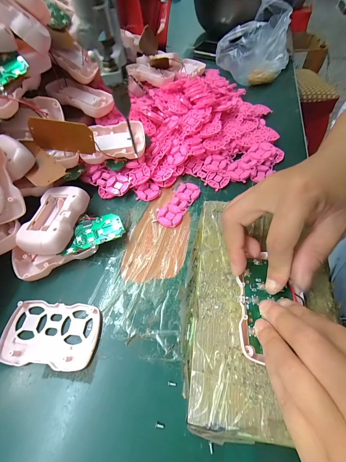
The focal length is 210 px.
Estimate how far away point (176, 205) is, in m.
0.279
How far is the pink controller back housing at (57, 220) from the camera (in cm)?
23.9
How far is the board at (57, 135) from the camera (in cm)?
25.4
